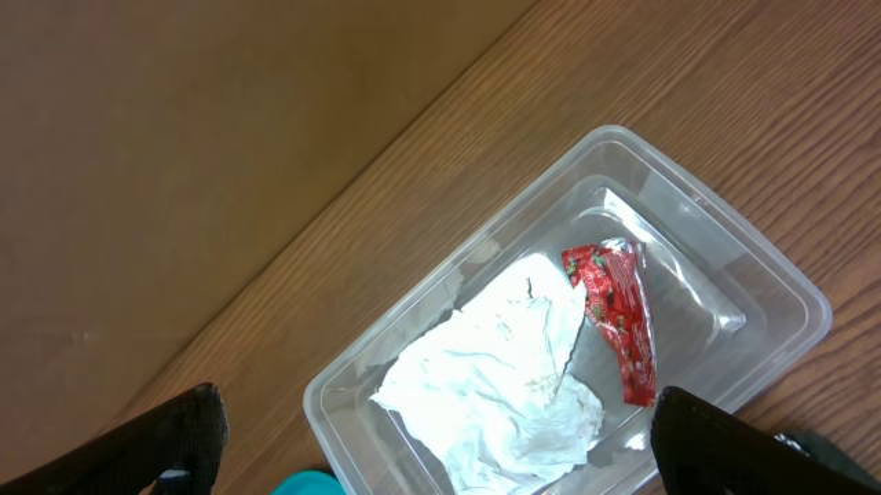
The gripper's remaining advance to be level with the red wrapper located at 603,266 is 25.8cm.
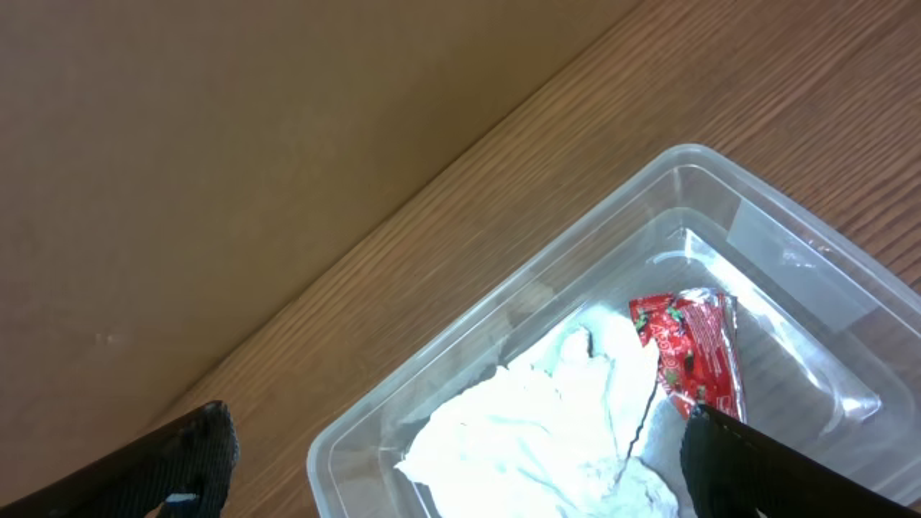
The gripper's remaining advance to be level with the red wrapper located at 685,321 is 19.3cm.
